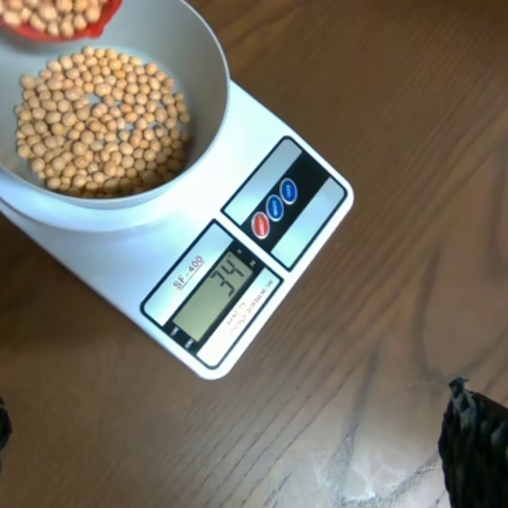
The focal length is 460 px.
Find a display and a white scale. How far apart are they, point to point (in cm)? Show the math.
Display: at (229, 275), depth ≈ 26.5 cm
White scale: at (201, 263), depth ≈ 26.2 cm
Offset in the image plane ≈ 1.8 cm
Depth offset = 26.5 − 26.2 = 0.3 cm
Total distance = √(offset in the image plane² + depth offset²) = √(1.8² + 0.3²) = 1.8 cm
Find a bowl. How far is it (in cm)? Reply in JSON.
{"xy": [157, 30], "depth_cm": 24.3}
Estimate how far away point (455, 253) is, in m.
0.315
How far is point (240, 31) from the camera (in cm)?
32.7
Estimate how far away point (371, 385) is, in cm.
28.3
